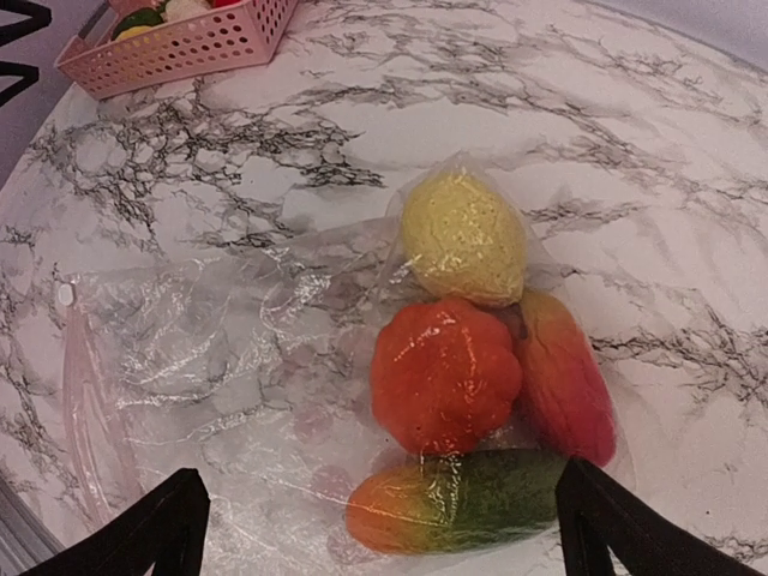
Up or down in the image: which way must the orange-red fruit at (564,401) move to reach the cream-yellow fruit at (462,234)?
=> up
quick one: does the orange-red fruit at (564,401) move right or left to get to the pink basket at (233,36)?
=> left
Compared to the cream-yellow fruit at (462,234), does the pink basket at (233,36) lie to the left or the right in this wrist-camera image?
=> left
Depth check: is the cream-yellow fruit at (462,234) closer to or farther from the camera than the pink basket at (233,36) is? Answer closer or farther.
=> closer
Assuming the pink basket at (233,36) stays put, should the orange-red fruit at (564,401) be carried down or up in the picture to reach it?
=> up
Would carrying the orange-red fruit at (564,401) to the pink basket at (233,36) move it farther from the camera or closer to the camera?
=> farther
